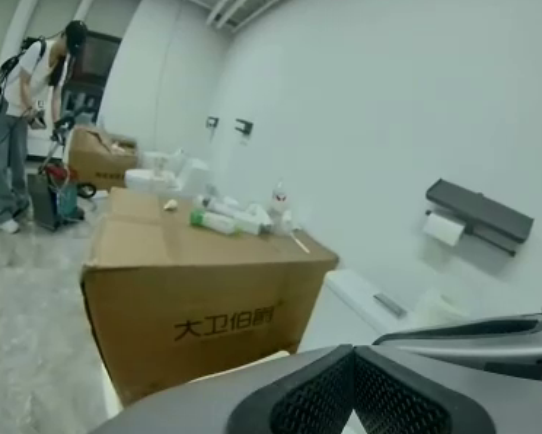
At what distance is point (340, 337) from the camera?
1.564ft

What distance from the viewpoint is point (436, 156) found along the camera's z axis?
20.92 inches

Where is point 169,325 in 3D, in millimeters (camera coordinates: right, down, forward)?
(-303, 296, 601)

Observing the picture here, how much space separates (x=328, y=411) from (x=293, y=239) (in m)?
0.877

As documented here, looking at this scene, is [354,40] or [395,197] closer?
[395,197]

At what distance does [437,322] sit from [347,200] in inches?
24.27

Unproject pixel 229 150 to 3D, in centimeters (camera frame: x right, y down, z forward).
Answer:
(-40.4, -61.9, 213.9)

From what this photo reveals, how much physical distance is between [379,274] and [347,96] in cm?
79.5

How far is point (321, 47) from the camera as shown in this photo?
1.151m

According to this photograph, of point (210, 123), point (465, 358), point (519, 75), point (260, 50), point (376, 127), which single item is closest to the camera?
point (465, 358)

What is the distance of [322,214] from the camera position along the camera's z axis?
3.175 ft

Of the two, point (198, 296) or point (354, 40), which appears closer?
point (198, 296)

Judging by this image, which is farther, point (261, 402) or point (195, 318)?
point (195, 318)

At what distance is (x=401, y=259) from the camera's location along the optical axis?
621mm

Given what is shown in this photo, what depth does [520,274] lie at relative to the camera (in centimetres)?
30.0

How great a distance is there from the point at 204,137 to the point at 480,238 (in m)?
3.211

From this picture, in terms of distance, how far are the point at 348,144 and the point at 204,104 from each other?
3223 millimetres

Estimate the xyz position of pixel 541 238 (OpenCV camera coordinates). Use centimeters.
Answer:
(62.3, 3.6, 26.2)

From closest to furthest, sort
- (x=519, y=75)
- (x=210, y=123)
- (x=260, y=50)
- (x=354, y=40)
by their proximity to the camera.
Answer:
(x=519, y=75)
(x=354, y=40)
(x=260, y=50)
(x=210, y=123)

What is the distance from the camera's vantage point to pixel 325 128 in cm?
101.0

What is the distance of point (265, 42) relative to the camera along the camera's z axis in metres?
1.921

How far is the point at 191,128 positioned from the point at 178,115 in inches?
10.90

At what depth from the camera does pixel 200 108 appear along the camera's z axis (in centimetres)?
340.0
